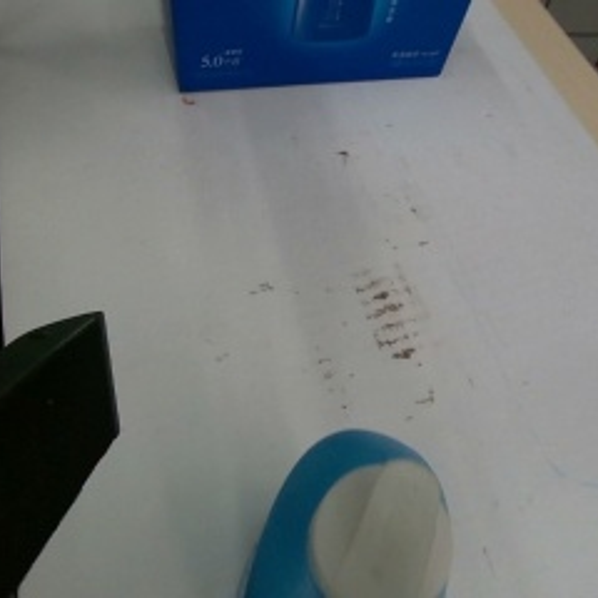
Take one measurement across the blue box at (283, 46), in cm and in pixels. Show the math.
Real size ~ 24.1 cm
Endpoints: (173, 46), (449, 46)
Size in pixels = 449 - 173 = 276 px
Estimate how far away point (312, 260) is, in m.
0.39
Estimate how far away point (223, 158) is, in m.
0.42
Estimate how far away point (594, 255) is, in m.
0.43
